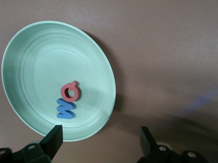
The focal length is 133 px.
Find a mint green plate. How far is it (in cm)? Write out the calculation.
Pixel: (99, 65)
Edges: (30, 24), (87, 138)
Size in the image = √((87 - 30)² + (138 - 24)²) = 127 px
True size ≈ 19.5 cm
Depth = focal length · true size / size in the image = 133 · 19.5 / 127 = 20.4 cm
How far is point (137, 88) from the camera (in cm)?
21.0
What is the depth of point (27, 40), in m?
0.21
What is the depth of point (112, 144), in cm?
24.7
